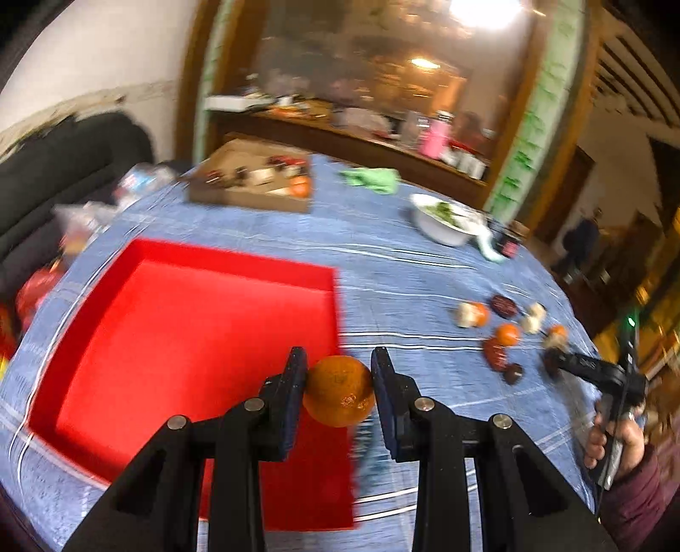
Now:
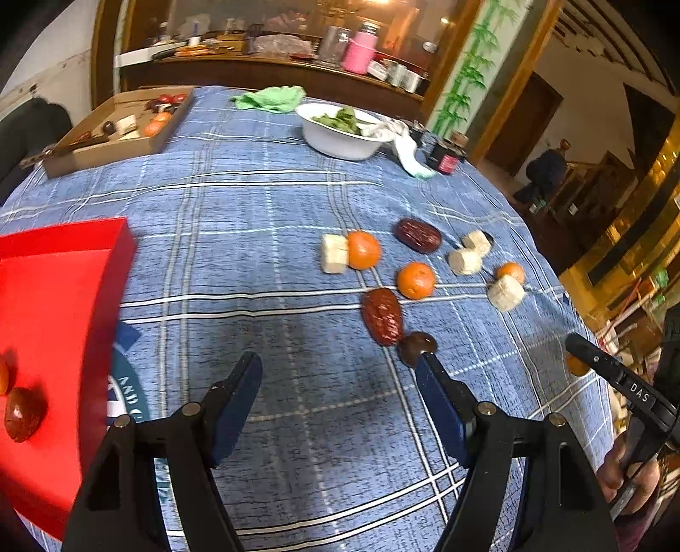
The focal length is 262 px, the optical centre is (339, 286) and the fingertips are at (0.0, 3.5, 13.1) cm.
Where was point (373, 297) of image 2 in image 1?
[491, 342]
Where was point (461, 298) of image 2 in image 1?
[529, 348]
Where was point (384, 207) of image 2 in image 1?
[481, 286]
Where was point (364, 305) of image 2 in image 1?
[485, 348]
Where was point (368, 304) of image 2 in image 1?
[488, 346]
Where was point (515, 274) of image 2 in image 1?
[561, 333]
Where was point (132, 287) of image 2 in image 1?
[340, 321]
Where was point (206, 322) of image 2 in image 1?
[401, 350]
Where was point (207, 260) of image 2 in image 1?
[388, 311]
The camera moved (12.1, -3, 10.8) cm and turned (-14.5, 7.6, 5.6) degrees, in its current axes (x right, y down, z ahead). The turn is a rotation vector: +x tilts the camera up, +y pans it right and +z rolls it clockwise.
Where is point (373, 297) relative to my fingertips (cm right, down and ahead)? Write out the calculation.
Same point in image 1: (491, 342)
Lens distortion: too large to triangulate
Depth by eye ≈ 19.1 cm
Right of the camera = (x - centre x) × depth / focal length = (373 - 339) × 19.1 / 262 = 2.5 cm
Down from the camera = (y - centre y) × depth / focal length = (297 - 286) × 19.1 / 262 = 0.8 cm
Offset = (right, down, depth) - fingertips = (2.5, 0.8, 19.1) - (0.0, 3.5, 13.1) = (2.5, -2.7, 6.0) cm
Between the fingers? no
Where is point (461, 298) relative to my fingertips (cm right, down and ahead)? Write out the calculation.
Same point in image 1: (529, 348)
Lens distortion: too large to triangulate
Depth by eye ≈ 24.5 cm
Right of the camera ≈ 12.4 cm
Down from the camera ≈ 1.2 cm
Offset = (right, down, depth) - fingertips = (12.4, 1.2, 24.5) - (0.0, 3.5, 13.1) = (12.4, -2.3, 11.4) cm
Between the fingers? no
